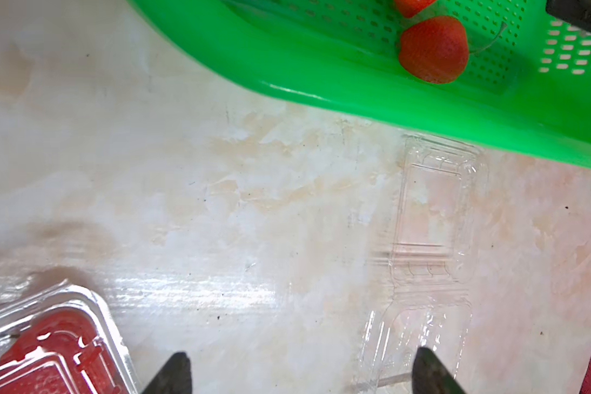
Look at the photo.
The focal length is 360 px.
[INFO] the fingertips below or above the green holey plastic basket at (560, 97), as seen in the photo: Below.
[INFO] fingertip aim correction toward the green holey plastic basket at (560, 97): 208 millimetres right, 2 millimetres up.
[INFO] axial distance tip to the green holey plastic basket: 215 millimetres.
